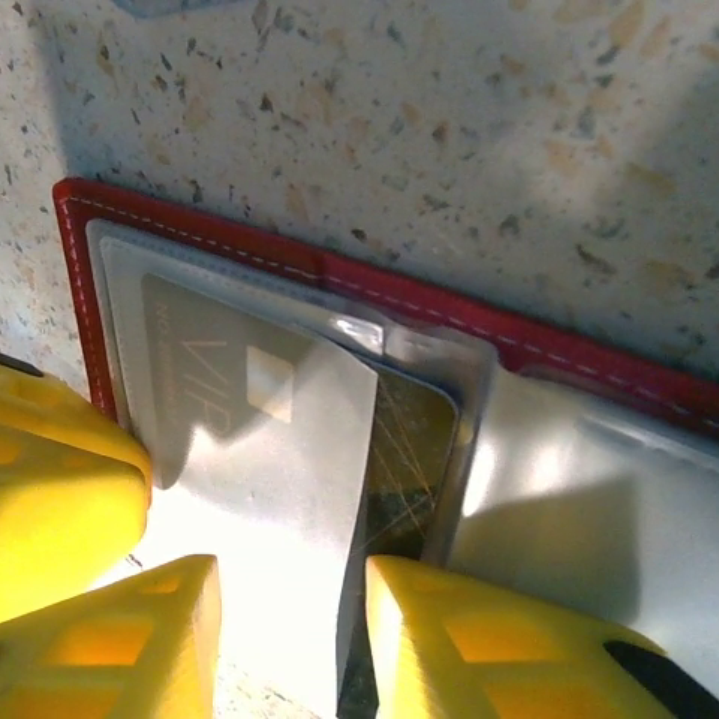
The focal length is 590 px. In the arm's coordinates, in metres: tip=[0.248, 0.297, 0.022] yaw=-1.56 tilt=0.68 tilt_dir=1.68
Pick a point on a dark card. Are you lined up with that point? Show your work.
Dark card: at (412, 450)
Going straight down, the gripper lands at: (323, 554)
Gap right in the image ≈ 0.013 m
Gap up in the image ≈ 0.029 m
Image right, in the arm's axes = (cos(yaw), sin(yaw)) = (cos(-1.56), sin(-1.56)) = (0.011, -1.000)
Image up, in the arm's axes = (-sin(yaw), cos(yaw)) = (1.000, 0.011)
Move = gap right × image right + gap up × image up = 0.013 × (0.011, -1.000) + 0.029 × (1.000, 0.011) = (0.029, -0.013) m
Goal = tip + move = (0.248, 0.297) + (0.029, -0.013) = (0.277, 0.284) m
Distance to move = √(0.029² + (-0.013)²) = 0.032 m
Lined up (within 0.02 m)? 0.032 ≥ 0.02, so no
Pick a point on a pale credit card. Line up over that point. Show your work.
Pale credit card: at (255, 436)
Going straight down, the gripper lands at: (323, 554)
Gap right in the image ≈ -0.014 m
Gap up in the image ≈ 0.018 m
Image right, in the arm's axes = (cos(yaw), sin(yaw)) = (cos(-1.56), sin(-1.56)) = (0.011, -1.000)
Image up, in the arm's axes = (-sin(yaw), cos(yaw)) = (1.000, 0.011)
Move = gap right × image right + gap up × image up = -0.014 × (0.011, -1.000) + 0.018 × (1.000, 0.011) = (0.018, 0.014) m
Goal = tip + move = (0.248, 0.297) + (0.018, 0.014) = (0.266, 0.311) m
Distance to move = √(0.018² + 0.014²) = 0.023 m
Lined up to begin with (within 0.02 m)? 0.023 ≥ 0.02, so no
